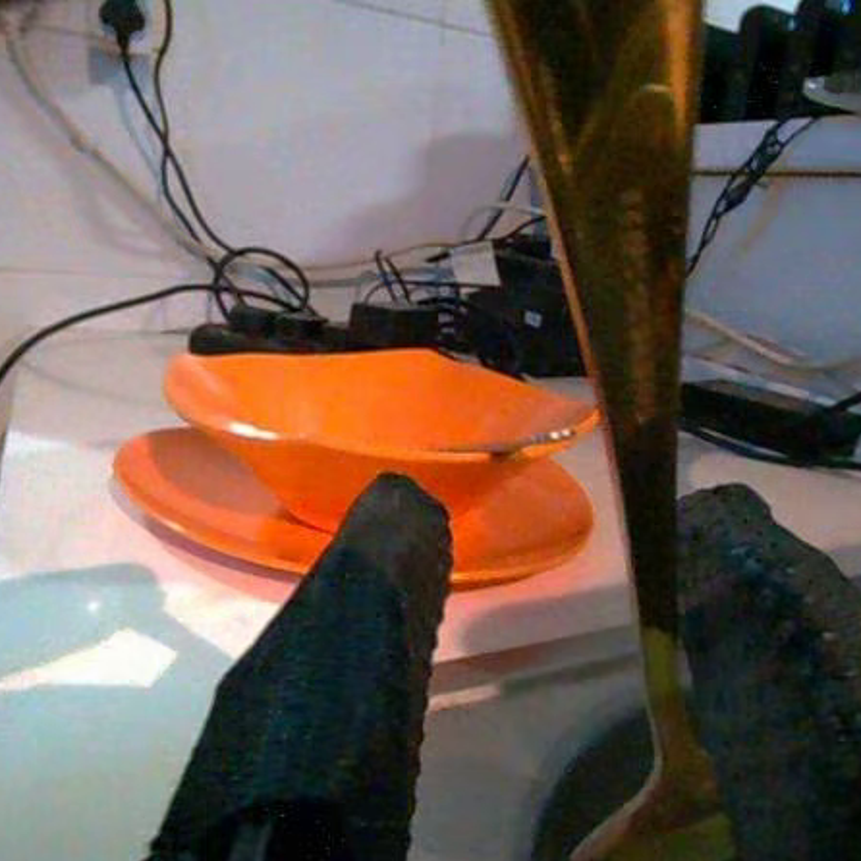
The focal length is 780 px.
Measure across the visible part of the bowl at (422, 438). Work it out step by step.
Physical span: about 14.3 cm
Edges: (218, 442), (581, 436)
Span in the image = sqrt((581 - 218)^2 + (442 - 436)^2) = 363 px
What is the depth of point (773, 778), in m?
0.069
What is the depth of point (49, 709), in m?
0.223
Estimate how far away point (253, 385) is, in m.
0.395
